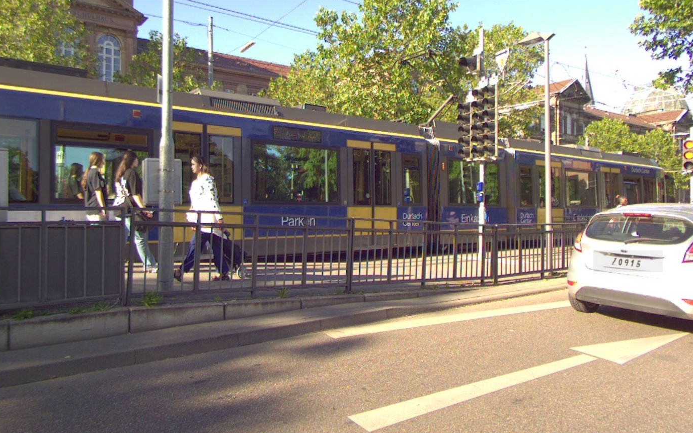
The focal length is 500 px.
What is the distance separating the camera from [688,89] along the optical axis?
763 inches

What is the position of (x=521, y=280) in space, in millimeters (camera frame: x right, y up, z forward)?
(2874, -1019, 8553)

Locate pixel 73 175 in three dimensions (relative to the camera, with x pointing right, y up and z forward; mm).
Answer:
(-3966, 570, 6872)

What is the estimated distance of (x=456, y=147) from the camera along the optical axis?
12189 mm

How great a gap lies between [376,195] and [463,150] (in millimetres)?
2392

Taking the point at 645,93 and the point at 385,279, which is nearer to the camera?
the point at 385,279

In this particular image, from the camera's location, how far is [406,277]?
720cm

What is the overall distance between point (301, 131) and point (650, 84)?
1618 cm

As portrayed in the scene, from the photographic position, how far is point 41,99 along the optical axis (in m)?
7.29

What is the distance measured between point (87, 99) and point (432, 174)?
27.8 ft

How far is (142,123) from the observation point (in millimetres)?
8304

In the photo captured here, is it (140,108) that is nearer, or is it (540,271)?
(140,108)

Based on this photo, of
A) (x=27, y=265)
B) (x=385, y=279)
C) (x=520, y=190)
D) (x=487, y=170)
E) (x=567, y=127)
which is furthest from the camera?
(x=567, y=127)

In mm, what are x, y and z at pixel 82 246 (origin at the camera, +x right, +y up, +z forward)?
(-2468, -273, 4445)

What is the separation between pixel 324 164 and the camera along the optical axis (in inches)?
427

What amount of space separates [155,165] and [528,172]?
12.9m

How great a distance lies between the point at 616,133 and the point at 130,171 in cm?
7236

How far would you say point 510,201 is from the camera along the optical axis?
1548cm

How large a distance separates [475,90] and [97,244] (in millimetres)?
9761

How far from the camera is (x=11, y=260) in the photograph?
4095 millimetres

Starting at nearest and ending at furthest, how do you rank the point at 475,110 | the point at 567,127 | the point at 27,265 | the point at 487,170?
the point at 27,265 < the point at 475,110 < the point at 487,170 < the point at 567,127

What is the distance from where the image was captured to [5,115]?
6.98 metres

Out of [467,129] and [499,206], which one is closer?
[467,129]
